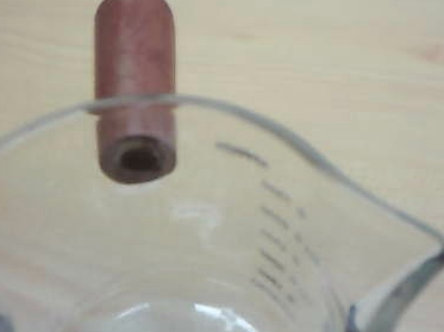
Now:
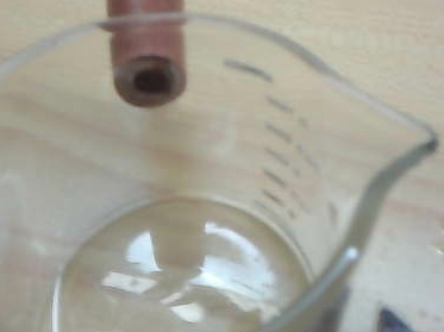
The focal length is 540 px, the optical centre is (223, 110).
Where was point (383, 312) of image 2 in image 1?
out of view
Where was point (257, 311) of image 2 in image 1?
out of view
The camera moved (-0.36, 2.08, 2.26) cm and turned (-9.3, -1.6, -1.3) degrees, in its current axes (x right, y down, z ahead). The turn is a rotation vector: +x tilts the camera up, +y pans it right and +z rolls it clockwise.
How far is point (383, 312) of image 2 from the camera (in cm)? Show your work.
In image 1: out of view, so can't triangulate
Depth by eye: about 10.5 cm
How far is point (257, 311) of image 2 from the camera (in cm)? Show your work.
In image 1: out of view, so can't triangulate
Depth by eye: about 11.0 cm
